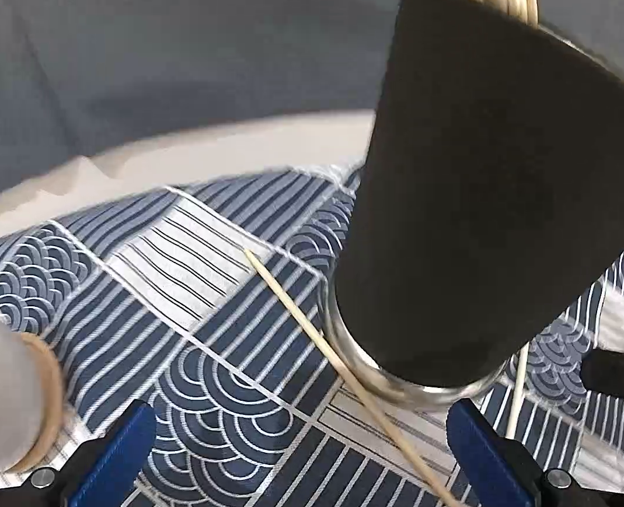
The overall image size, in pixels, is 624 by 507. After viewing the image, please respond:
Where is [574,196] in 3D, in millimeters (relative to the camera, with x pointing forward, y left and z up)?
(70, -64, 16)

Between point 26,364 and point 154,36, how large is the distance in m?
0.235

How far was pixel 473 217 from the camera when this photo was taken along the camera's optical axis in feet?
0.291

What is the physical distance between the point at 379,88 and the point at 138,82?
215 millimetres

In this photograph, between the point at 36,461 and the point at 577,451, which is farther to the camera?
the point at 577,451

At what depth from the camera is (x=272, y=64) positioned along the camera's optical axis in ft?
0.886

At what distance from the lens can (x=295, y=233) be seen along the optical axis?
235 millimetres

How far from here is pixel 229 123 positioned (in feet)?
0.995

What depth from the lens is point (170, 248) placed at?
0.217 meters

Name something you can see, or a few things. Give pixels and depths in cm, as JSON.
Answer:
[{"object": "black cup", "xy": [494, 202], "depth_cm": 8.2}]

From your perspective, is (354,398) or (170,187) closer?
(354,398)

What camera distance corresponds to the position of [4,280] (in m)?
0.187

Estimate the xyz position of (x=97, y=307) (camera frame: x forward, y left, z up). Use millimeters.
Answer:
(184, 127, -28)

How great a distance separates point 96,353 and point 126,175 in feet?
0.626

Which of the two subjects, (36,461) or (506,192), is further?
(36,461)

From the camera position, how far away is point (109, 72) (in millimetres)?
222

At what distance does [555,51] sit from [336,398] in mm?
167

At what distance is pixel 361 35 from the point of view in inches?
10.52
